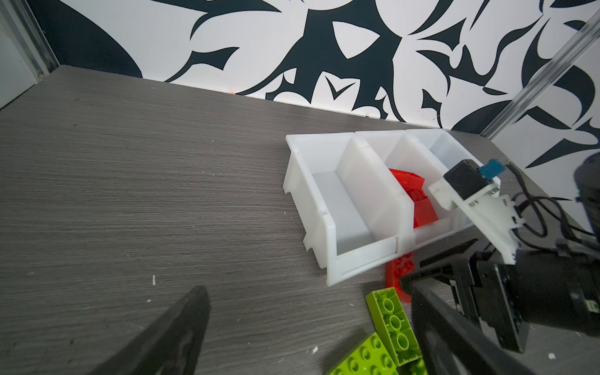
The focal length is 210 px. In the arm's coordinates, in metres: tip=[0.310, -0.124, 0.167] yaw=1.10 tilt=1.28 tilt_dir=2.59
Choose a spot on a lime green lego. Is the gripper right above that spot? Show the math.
Lime green lego: at (392, 326)
Going straight down, the gripper lands at: (263, 359)
Offset right in the image ≈ 0.131 m
Offset up in the image ≈ 0.026 m
Image right, in the arm's axes = (cos(yaw), sin(yaw)) = (cos(1.10), sin(1.10)) = (0.454, 0.891)
Image up, in the arm's axes = (-sin(yaw), cos(yaw)) = (-0.891, 0.454)
Move = offset right × image right + offset up × image up = 0.131 × (0.454, 0.891) + 0.026 × (-0.891, 0.454) = (0.036, 0.129) m
New position = tip + move = (0.310, -0.124) + (0.036, 0.129) = (0.346, 0.005) m
Length of the move = √(0.036² + 0.129²) = 0.134 m
Lined up (within 0.02 m)? 0.134 ≥ 0.02, so no
